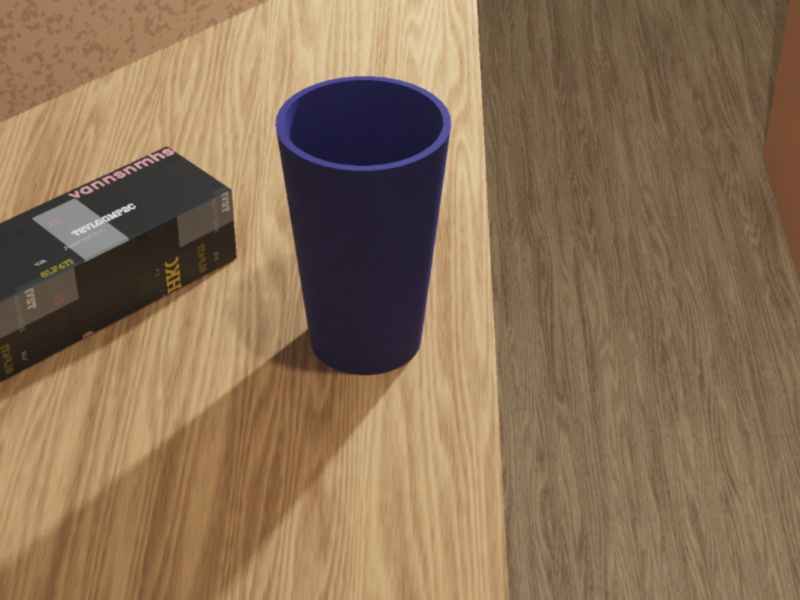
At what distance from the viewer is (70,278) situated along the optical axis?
2.098 feet

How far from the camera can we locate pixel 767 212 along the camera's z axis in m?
2.35

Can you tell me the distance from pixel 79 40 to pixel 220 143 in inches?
3.71

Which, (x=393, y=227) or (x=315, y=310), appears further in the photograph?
(x=315, y=310)

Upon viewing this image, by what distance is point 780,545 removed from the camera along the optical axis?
183.6 cm

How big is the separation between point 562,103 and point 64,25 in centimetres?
184.3

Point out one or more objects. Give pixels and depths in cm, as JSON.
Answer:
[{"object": "cup", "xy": [364, 214], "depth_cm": 58.6}]

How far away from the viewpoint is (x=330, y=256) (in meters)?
0.60

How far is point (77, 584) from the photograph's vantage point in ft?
1.83

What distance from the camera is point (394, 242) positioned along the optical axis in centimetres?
59.9

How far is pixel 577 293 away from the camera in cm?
219.5

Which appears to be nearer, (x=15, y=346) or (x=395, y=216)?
(x=395, y=216)

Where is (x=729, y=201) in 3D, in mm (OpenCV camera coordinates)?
(482, -144, 2366)

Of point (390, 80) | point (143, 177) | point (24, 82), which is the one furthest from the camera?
point (24, 82)

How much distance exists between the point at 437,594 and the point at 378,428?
86 millimetres

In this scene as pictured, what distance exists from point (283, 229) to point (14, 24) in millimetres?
171

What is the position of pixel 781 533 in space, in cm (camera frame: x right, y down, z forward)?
(43.6, 26.7, 185.1)

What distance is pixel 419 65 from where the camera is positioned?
2.736ft
